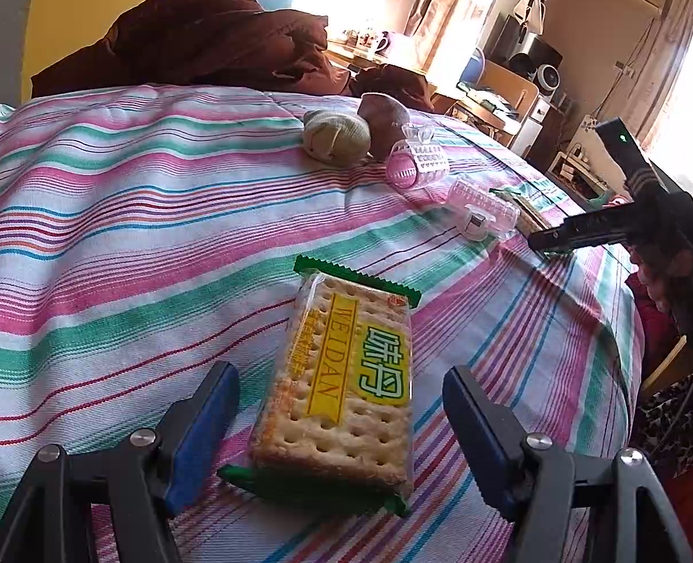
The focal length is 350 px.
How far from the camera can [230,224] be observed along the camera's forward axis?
0.601 ft

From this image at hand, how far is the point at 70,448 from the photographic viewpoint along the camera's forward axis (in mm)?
72

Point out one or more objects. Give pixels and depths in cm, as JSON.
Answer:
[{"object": "WEIDAN cracker packet", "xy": [343, 383], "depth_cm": 11.2}, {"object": "striped bedspread", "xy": [91, 218], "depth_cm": 14.2}]

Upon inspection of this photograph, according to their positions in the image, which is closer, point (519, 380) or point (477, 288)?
point (519, 380)

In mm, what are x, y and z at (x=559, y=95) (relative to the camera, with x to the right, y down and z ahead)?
(1717, -1479, 2143)

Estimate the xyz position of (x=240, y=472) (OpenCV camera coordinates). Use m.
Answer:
(-0.031, 0.056, 0.088)

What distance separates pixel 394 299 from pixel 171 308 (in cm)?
9.5

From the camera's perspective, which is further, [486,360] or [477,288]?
[477,288]

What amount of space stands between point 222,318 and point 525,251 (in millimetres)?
275

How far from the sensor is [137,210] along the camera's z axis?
157 millimetres

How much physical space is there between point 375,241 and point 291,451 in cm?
15.5

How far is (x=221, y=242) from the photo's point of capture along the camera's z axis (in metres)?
0.17

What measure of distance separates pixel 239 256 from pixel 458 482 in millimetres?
140

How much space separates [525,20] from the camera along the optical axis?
1.33 meters

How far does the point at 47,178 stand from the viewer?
0.14 metres

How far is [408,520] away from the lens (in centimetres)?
9.8

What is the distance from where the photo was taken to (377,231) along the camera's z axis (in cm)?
23.2

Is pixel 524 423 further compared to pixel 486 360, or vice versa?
pixel 486 360
